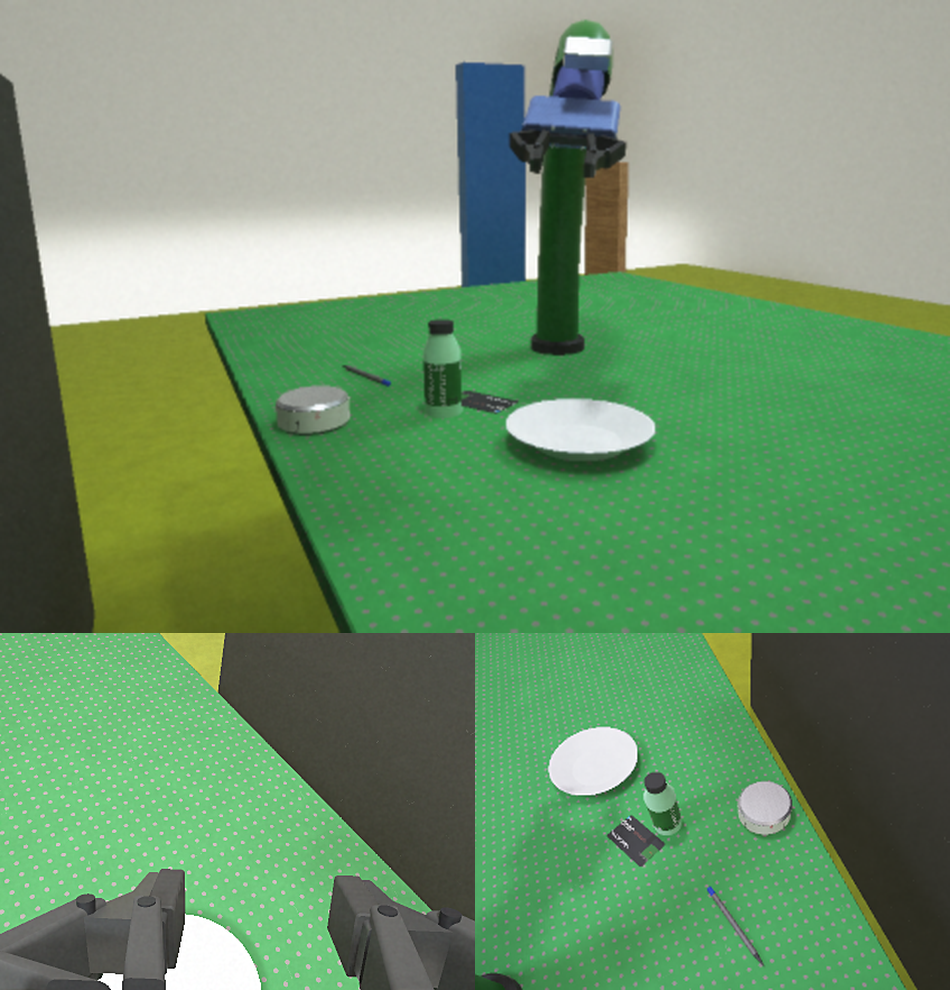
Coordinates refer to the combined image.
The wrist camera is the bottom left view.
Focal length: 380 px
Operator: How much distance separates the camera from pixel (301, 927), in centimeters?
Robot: 42.2
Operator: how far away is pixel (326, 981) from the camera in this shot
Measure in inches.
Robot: 15.4
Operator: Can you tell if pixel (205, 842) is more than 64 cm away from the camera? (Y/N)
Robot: N
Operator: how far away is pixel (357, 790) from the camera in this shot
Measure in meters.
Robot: 0.891
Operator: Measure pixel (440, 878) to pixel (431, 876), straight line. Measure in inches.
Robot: 0.8
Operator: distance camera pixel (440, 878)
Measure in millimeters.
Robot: 802
